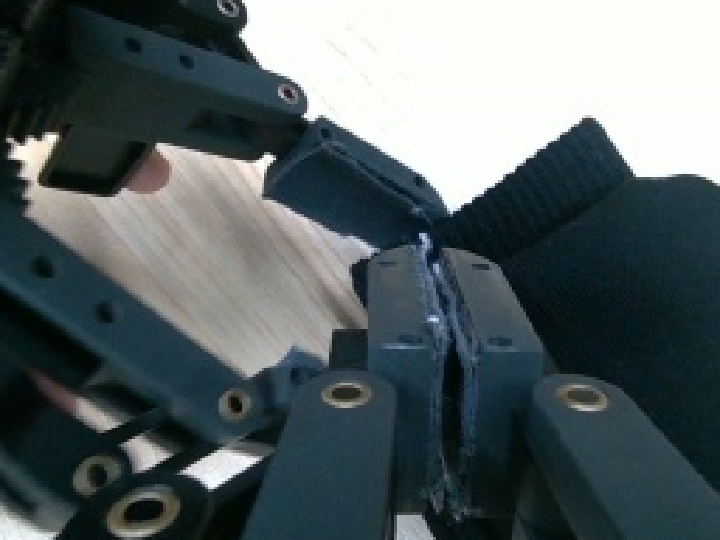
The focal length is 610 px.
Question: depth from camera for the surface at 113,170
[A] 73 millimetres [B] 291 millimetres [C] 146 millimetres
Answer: C

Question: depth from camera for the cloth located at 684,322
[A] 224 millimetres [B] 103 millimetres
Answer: B

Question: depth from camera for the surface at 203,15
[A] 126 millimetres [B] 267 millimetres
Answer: A

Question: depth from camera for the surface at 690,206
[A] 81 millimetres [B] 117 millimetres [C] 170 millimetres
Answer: B

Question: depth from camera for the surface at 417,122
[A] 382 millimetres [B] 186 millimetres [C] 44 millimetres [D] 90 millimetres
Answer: B

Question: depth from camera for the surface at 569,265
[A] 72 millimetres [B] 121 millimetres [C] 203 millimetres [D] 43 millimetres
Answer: B

